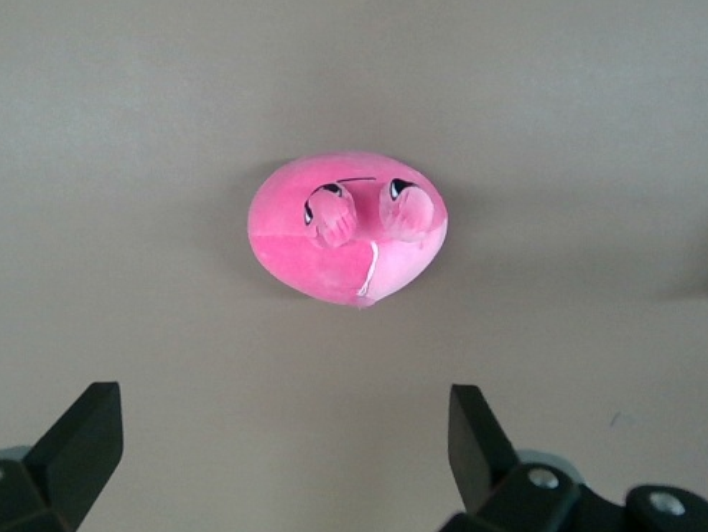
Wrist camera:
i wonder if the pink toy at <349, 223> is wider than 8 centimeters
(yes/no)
Yes.

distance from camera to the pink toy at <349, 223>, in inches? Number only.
16.8

